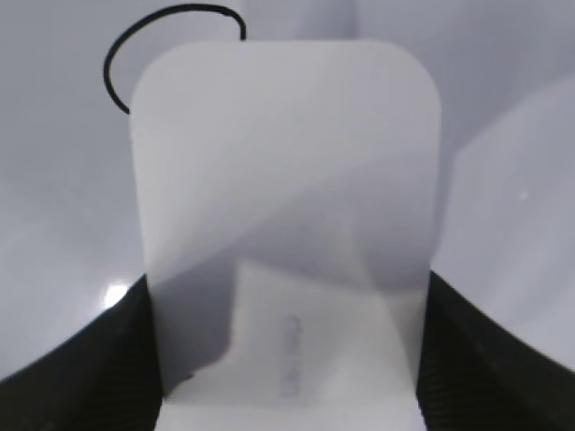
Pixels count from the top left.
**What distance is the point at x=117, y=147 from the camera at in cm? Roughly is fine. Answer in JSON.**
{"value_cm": 16}

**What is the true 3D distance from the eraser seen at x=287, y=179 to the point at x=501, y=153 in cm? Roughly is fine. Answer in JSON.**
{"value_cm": 11}

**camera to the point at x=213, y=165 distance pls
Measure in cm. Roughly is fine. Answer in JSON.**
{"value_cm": 9}

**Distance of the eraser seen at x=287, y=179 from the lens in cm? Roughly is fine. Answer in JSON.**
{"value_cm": 9}

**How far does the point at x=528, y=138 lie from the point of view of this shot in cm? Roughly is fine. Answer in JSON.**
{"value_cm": 17}

